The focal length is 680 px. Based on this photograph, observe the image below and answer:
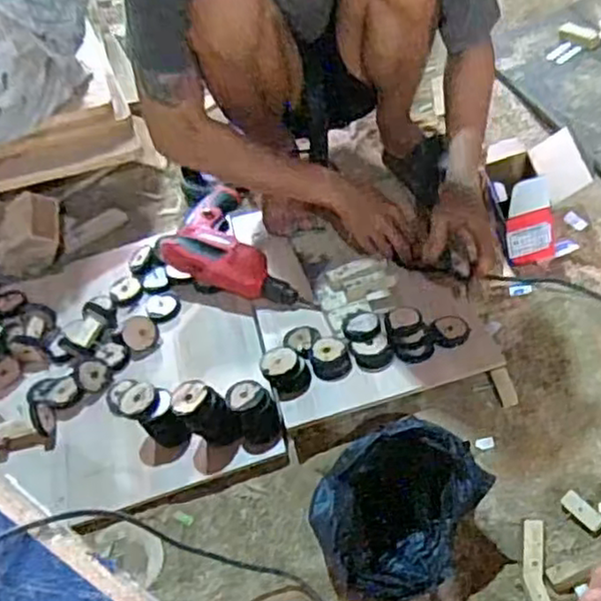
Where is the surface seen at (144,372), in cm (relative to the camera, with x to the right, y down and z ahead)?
(-20.9, 11.0, 98.4)

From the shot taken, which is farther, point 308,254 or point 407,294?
point 308,254

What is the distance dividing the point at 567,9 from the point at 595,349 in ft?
2.693

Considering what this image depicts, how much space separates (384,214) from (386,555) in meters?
0.485

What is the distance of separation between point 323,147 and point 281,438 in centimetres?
50.2

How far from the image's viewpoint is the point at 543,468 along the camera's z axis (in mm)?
774

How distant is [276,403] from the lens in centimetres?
85.0

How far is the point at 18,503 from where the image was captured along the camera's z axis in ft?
2.005

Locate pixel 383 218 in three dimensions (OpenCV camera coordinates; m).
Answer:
(0.123, -0.106, 0.988)

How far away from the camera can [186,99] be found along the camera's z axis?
0.934 m

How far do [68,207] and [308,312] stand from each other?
0.511 metres

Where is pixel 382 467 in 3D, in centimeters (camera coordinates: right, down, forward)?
(9.0, 18.2, 71.1)

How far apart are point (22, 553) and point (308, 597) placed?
0.316 metres

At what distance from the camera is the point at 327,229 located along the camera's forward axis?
1101 mm

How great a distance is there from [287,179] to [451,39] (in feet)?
0.938

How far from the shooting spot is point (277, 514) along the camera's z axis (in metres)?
0.824

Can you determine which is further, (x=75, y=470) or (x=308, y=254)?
(x=308, y=254)

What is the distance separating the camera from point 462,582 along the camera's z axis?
2.325ft

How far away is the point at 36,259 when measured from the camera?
120.9 cm

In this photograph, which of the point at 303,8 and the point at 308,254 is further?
the point at 308,254

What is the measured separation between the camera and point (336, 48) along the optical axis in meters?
1.057
